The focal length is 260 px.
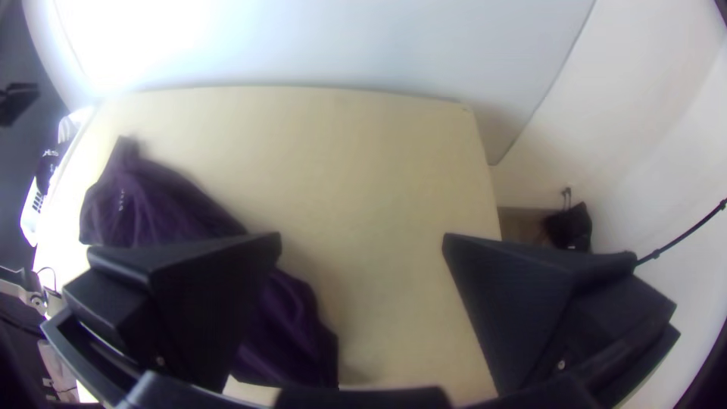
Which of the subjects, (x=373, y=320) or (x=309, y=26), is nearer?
(x=373, y=320)

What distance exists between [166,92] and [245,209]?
0.498 meters

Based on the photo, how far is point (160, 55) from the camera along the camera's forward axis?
0.573m

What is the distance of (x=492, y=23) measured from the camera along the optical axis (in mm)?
490

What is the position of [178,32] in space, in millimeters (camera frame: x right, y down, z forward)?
(-531, -402, 518)

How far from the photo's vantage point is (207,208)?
38.5cm

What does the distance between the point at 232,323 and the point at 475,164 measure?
0.496 m

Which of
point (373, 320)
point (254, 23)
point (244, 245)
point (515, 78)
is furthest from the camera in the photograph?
point (515, 78)

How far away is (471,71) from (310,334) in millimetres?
688

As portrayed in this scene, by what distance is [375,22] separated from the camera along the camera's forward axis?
0.531 m

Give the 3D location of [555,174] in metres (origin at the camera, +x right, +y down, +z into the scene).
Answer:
(0.880, 0.004, 0.963)

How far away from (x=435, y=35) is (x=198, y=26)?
2.035 ft

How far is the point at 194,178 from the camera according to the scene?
0.425 m

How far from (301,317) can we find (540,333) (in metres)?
0.319

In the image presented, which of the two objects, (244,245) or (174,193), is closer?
(244,245)

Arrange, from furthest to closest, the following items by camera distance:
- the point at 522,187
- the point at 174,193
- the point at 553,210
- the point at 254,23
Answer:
the point at 553,210, the point at 522,187, the point at 254,23, the point at 174,193

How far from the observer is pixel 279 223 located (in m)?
0.395

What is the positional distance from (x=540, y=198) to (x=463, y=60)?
98.9cm

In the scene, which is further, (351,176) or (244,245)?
(351,176)

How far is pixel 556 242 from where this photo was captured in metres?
1.208

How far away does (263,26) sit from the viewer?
0.538 meters

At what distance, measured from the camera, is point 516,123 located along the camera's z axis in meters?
0.759

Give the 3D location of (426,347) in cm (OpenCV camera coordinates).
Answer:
(8.9, 24.8, 30.5)
